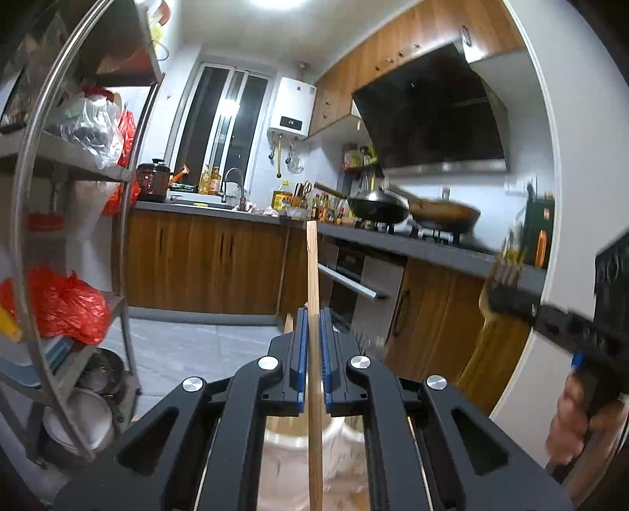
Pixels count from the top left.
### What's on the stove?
Two pans.

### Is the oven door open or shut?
The oven door is shut.

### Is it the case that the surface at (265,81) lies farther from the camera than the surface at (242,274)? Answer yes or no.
yes

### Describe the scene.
A kitchen with wood-fronted cabinets and a grey counter is seen past a black gripper holding a thin wooden stick. Pans sit on the stove under a black range hood, and a metal shelf rack with bags and pots stands on the left. A hand holds another black device at the right edge.

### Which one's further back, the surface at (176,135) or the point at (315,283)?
surface at (176,135)

